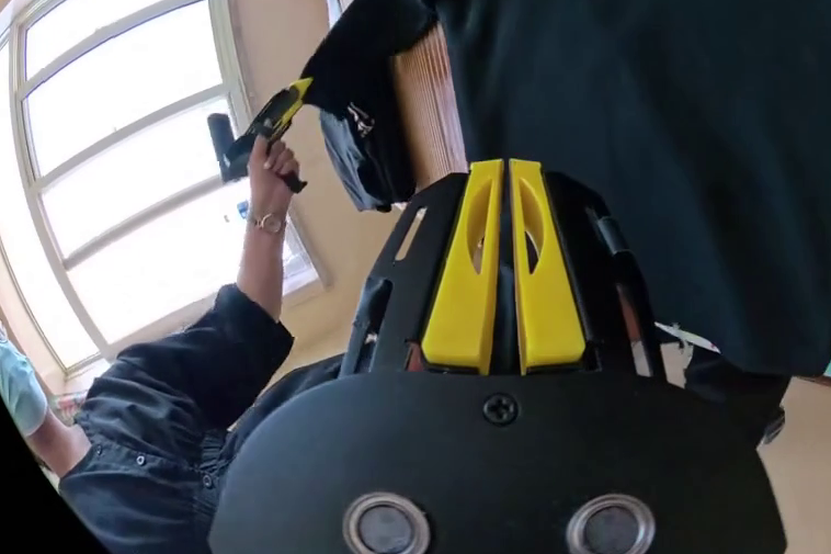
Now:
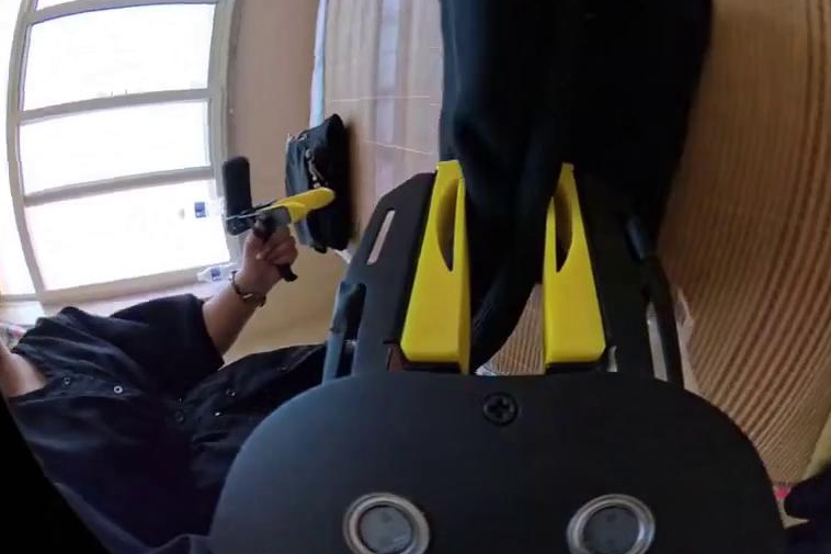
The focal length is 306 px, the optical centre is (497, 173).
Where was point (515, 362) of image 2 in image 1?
hidden
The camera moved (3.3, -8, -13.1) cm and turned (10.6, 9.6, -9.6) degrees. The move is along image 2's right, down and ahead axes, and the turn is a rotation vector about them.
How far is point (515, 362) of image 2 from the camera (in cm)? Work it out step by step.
Match in image 1: hidden, so can't triangulate
Depth: about 32.7 cm
